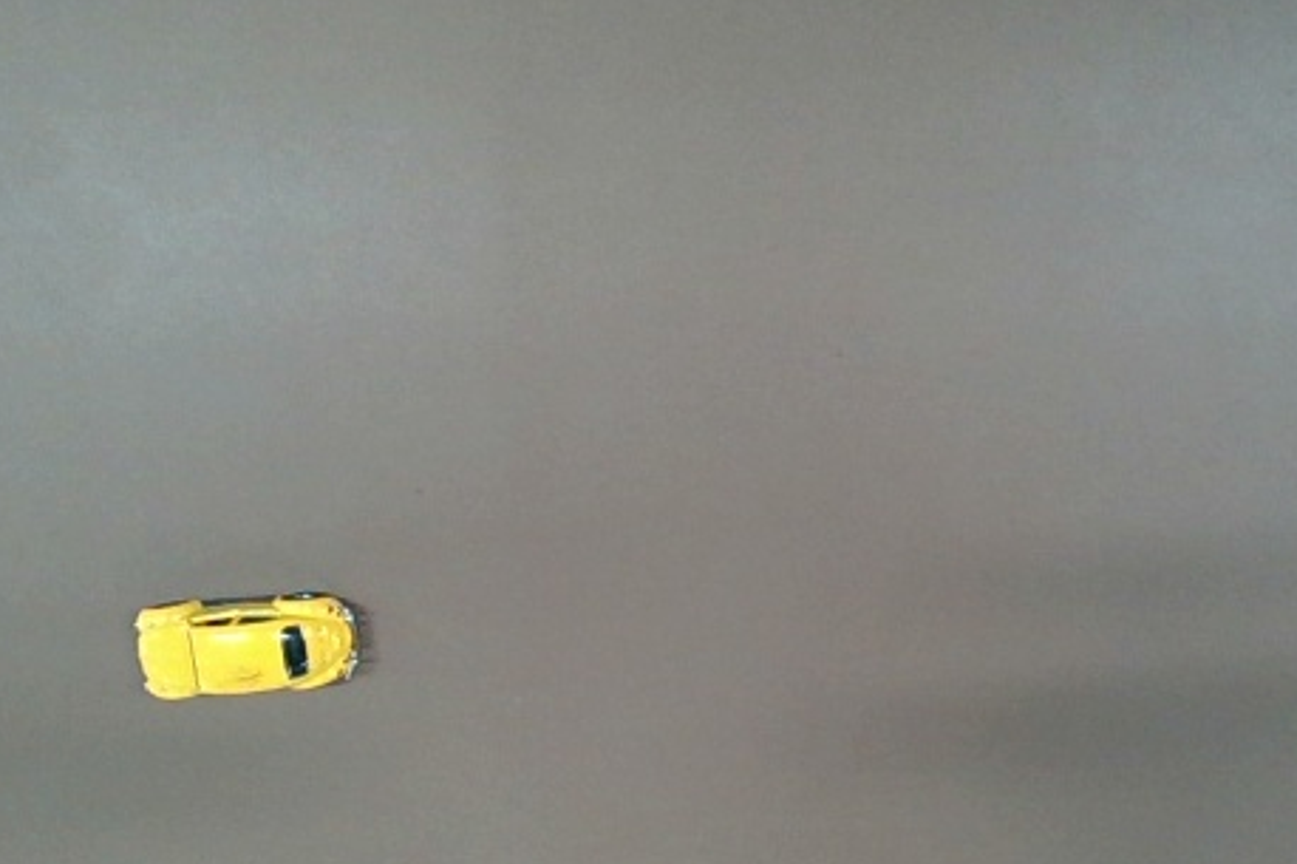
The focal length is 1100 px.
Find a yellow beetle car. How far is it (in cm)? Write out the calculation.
Location: (247, 644)
Edge pixels: (140, 652), (357, 637)
Span in pixels = √((357 - 140)² + (652 - 637)²) = 218 px
Real span ≈ 10.4 cm
Distance = focal length × real span / span in pixels = 1100 × 10.4 / 218 = 52.5 cm
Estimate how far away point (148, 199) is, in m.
0.515
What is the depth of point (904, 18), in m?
0.497
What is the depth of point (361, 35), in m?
0.501
